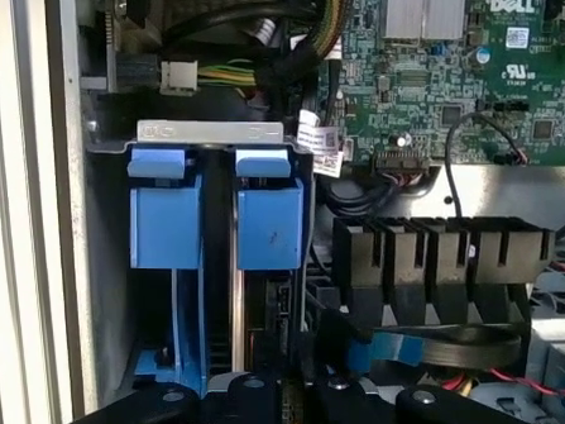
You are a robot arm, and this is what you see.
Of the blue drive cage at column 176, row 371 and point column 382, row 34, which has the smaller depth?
That's the blue drive cage at column 176, row 371.

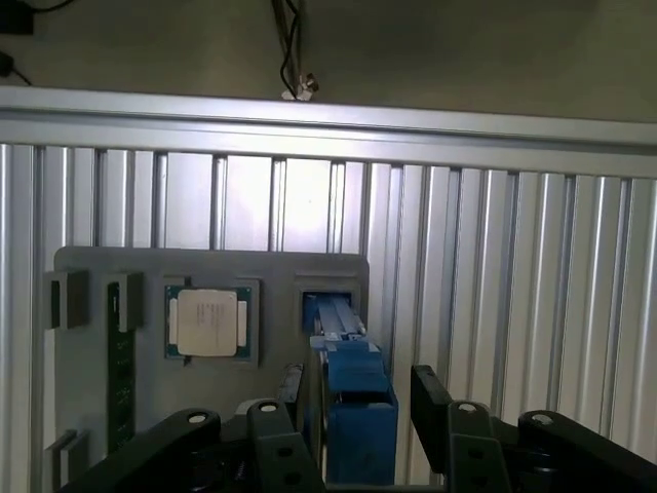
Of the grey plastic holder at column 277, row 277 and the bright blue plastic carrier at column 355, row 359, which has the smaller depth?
That's the bright blue plastic carrier.

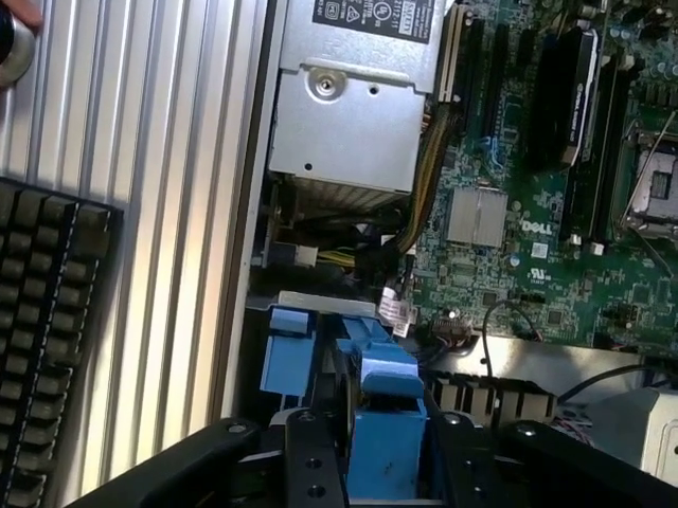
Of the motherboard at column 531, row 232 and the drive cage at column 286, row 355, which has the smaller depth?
That's the drive cage.

